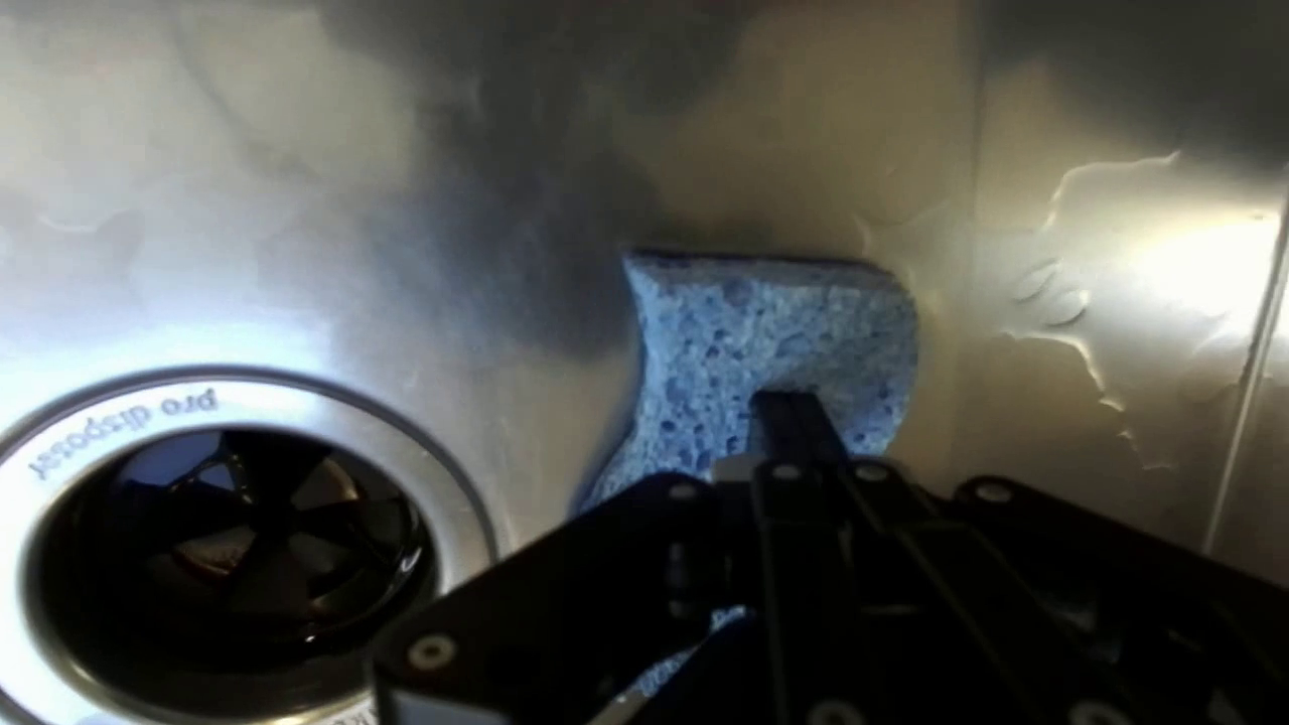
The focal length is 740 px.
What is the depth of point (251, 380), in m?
0.156
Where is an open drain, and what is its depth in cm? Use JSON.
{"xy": [459, 493], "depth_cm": 17.9}
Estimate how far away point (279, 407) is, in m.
0.160
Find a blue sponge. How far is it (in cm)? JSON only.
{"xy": [724, 353], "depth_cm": 16.5}
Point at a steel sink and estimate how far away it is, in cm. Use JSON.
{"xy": [704, 131], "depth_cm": 15.5}
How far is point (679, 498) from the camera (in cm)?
11.7
